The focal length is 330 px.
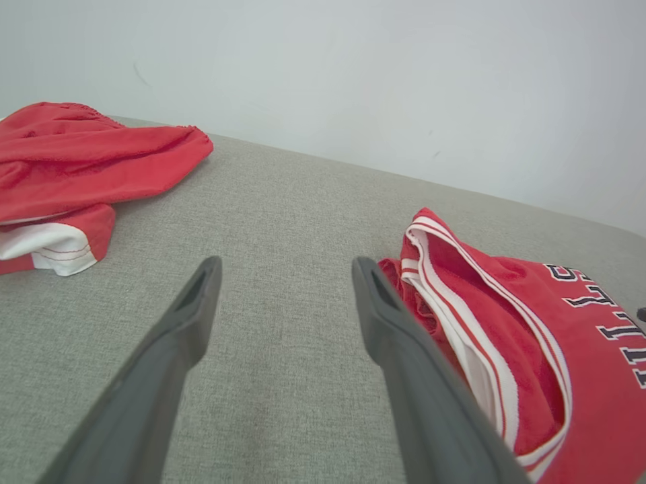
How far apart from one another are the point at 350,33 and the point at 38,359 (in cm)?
58.5

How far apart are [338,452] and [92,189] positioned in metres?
0.236

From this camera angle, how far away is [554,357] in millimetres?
211

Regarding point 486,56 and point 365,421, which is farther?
point 486,56

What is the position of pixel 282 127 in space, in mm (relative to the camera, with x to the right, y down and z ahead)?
(-77, -216, 609)

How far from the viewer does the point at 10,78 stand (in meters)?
0.496

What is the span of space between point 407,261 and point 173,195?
0.202m

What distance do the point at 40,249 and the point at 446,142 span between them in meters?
0.666

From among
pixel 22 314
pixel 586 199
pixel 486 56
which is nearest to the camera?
pixel 22 314

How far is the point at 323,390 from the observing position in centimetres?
18.9

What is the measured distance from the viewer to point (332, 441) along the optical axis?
0.570 feet

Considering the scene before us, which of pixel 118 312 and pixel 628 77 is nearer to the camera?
pixel 118 312

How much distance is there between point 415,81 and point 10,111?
29.44 inches

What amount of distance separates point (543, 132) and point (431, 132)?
0.222 metres

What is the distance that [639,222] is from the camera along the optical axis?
0.837 m

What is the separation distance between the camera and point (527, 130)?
668 millimetres

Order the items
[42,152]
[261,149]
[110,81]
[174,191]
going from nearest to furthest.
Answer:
[42,152]
[174,191]
[261,149]
[110,81]

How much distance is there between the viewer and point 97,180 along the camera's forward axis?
0.235m

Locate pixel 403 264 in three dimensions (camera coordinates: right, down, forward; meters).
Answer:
(0.057, 0.016, 0.248)

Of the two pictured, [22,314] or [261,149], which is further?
[261,149]

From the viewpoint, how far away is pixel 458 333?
0.686 feet

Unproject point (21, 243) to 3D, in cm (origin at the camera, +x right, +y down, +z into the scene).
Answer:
(-16.5, 0.1, 15.9)

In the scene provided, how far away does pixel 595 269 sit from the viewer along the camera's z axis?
402mm
